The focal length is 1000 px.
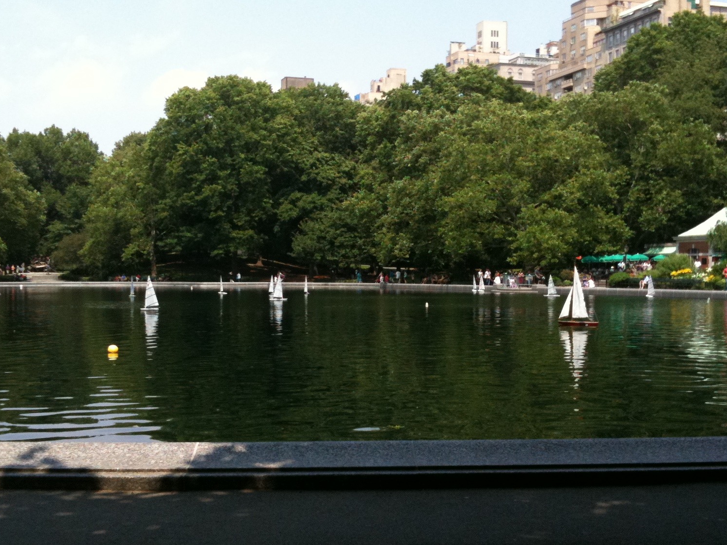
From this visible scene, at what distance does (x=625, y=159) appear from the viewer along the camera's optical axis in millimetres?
78150

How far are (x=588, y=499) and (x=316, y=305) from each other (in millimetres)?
40386

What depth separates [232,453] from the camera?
878 cm

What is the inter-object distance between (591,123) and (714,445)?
235ft

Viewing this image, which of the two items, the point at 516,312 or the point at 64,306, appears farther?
the point at 64,306

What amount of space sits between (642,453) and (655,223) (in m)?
69.2

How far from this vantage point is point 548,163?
234 feet

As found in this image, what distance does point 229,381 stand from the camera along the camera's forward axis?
17844 millimetres

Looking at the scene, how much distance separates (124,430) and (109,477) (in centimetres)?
465

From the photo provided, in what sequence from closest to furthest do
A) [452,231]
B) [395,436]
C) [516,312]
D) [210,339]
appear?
1. [395,436]
2. [210,339]
3. [516,312]
4. [452,231]

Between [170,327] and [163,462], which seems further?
[170,327]

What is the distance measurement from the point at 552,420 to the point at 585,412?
2.86ft

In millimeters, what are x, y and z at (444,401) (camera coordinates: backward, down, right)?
(-15194, 1959, 1235)

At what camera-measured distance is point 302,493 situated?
800cm

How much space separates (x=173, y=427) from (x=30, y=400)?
377 centimetres

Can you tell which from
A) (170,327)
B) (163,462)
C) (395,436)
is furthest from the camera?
(170,327)

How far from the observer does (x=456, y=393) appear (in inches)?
635

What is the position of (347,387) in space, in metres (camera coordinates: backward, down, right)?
(-16.90, 1.94, -0.26)

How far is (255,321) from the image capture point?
116 feet

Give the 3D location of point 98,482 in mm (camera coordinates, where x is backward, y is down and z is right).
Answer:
(-8176, 1702, -2147)

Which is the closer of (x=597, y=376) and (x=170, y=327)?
(x=597, y=376)

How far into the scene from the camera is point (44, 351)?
947 inches

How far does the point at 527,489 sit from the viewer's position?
8.06m
